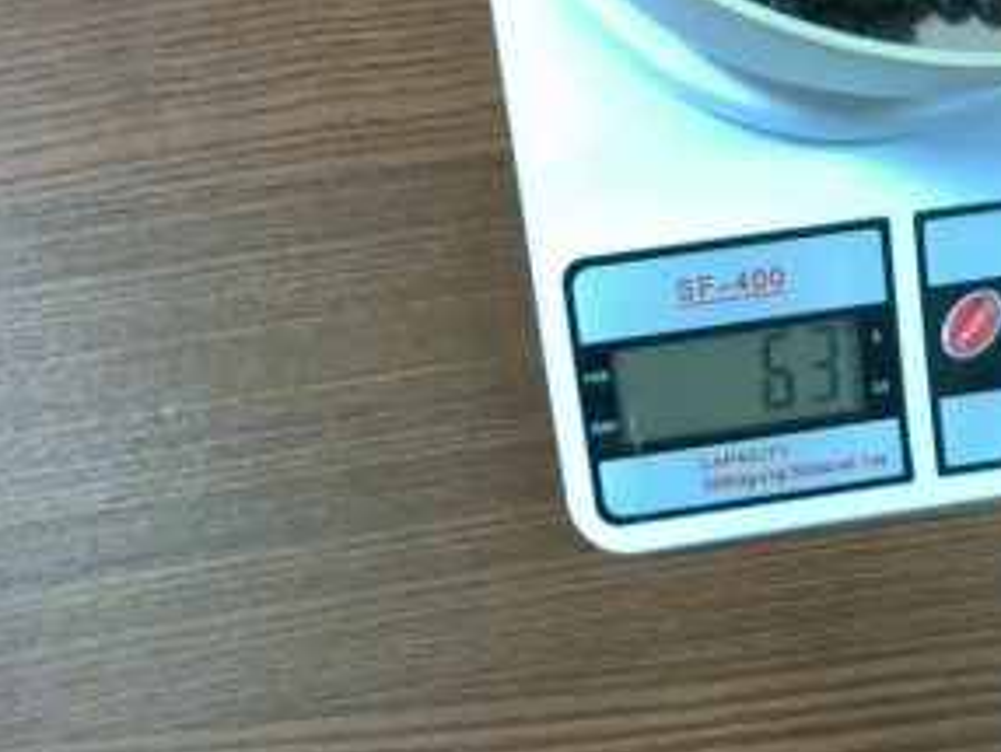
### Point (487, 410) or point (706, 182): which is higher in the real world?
point (706, 182)

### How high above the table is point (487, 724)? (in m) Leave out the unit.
0.000

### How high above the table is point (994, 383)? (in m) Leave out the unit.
0.018

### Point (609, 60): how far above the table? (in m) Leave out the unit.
0.022

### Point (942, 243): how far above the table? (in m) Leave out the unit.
0.022

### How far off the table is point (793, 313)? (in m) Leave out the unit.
0.021

